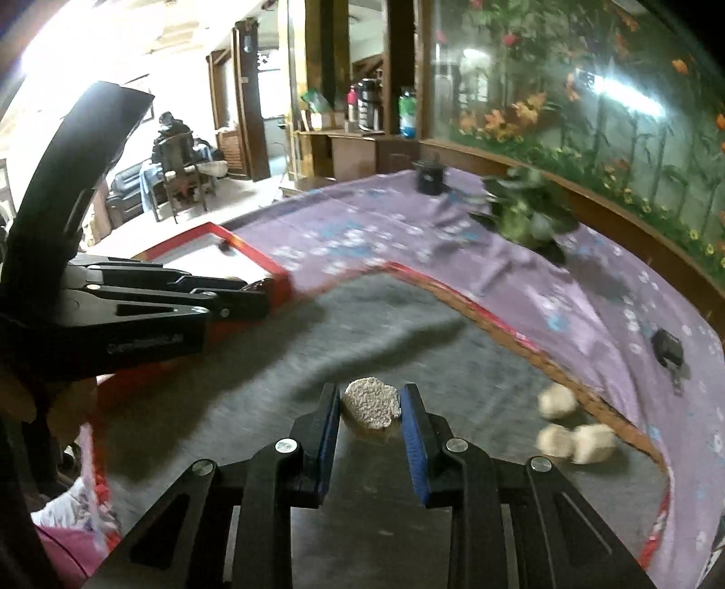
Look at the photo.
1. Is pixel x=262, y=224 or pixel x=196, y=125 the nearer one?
pixel x=262, y=224
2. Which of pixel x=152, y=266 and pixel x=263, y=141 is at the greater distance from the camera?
pixel x=263, y=141
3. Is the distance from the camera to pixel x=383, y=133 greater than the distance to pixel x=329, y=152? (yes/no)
no
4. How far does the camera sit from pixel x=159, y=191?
~2.52 metres
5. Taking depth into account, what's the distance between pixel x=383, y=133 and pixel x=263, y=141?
~2.61 metres
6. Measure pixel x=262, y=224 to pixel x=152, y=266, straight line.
~0.32 metres
